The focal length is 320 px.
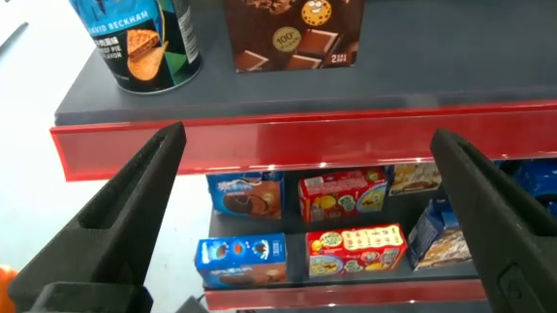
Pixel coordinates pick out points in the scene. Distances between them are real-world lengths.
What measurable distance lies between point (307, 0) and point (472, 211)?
155 millimetres

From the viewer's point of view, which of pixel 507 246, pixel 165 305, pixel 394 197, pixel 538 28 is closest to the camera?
pixel 507 246

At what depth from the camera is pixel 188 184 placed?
1.254 metres

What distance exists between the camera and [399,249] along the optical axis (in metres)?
0.479

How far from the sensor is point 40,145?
1.423 meters

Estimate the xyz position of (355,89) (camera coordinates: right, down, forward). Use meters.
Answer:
(0.053, -0.046, 0.217)

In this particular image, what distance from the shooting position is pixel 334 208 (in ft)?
1.866

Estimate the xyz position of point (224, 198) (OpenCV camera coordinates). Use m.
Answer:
(-0.099, 0.076, 0.582)

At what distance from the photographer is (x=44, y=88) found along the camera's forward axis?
165.2 centimetres

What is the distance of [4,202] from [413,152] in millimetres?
1579

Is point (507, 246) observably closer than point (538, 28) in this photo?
Yes

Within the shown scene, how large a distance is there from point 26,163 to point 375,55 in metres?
1.619

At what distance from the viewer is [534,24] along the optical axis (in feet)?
0.850

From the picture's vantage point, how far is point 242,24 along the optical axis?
0.675 feet

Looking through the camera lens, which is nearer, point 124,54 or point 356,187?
point 124,54

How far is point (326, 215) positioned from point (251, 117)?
0.408 meters

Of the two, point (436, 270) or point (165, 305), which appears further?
point (165, 305)

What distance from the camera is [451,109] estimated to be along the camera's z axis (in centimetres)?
20.9

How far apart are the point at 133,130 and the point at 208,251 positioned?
1.015 feet

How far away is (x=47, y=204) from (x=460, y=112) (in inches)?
57.63

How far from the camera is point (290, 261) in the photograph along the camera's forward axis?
54.0 centimetres

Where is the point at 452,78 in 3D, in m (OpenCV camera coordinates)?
(0.122, -0.055, 0.219)

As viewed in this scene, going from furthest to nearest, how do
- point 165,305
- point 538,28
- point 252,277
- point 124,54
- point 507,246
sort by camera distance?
point 165,305, point 252,277, point 538,28, point 124,54, point 507,246
